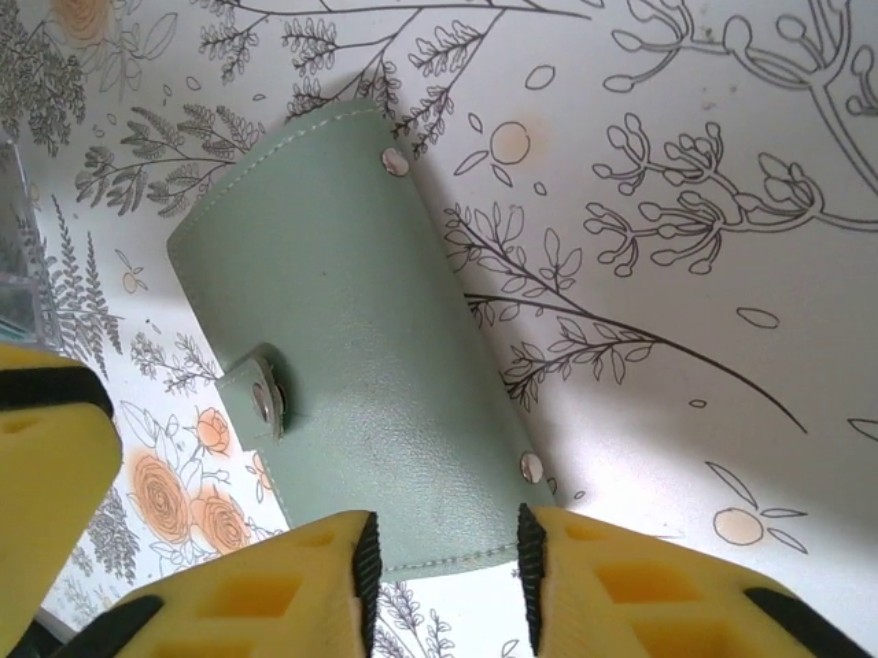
> Actual length of the card holder @ (361,384), please. [cm] Round it. Tell me briefly.
Approximately 10 centimetres.
